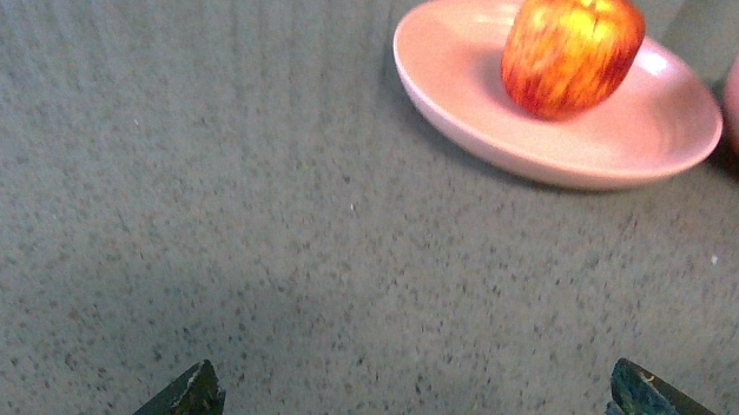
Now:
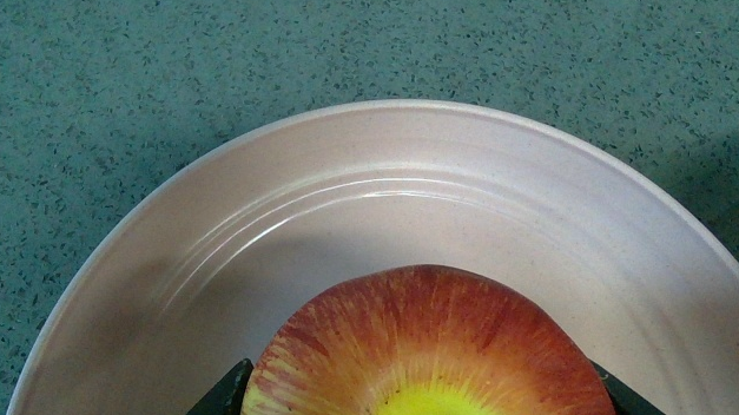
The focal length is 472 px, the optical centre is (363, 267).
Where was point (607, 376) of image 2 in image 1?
on the gripper
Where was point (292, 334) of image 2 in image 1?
moved
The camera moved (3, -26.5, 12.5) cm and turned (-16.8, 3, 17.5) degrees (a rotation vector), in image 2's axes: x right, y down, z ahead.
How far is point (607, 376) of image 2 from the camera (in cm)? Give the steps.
Match in image 1: it moves with the camera, so can't triangulate
Estimated depth ≈ 8.7 cm
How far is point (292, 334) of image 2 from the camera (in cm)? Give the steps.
Match in image 1: it moved, so can't triangulate
Estimated depth ≈ 7.9 cm
